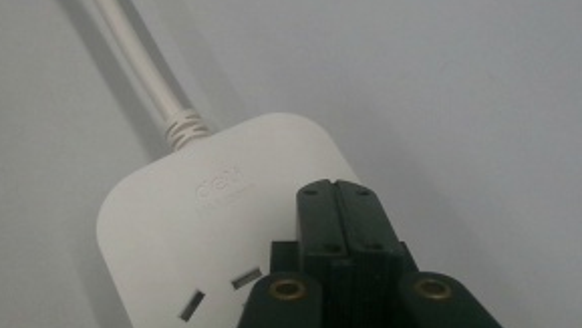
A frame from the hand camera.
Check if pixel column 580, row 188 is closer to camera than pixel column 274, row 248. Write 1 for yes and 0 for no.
0

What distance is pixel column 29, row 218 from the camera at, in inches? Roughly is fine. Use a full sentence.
Measured from the camera, pixel column 29, row 218 is 5 inches away.

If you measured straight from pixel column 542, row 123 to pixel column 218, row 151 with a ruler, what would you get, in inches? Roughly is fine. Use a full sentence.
The actual distance between pixel column 542, row 123 and pixel column 218, row 151 is close to 5 inches.

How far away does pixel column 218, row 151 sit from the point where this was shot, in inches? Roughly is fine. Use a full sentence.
From the viewpoint of this photo, pixel column 218, row 151 is 5 inches away.

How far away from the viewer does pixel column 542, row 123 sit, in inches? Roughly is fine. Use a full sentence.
The z-distance from the camera to pixel column 542, row 123 is 7 inches.

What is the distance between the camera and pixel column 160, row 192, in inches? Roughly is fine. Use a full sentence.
Measured from the camera, pixel column 160, row 192 is 4 inches away.

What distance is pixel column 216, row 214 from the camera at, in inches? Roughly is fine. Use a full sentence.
From the viewpoint of this photo, pixel column 216, row 214 is 4 inches away.

